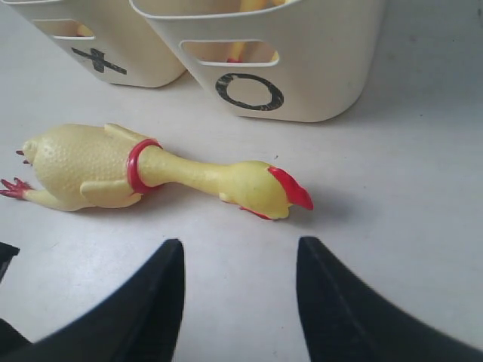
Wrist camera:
[INFO] the chicken at (87, 166) range from camera (centimetres): 34
[INFO] left/right shift for the chicken at (87, 166) (centimetres; count left as positive): 14
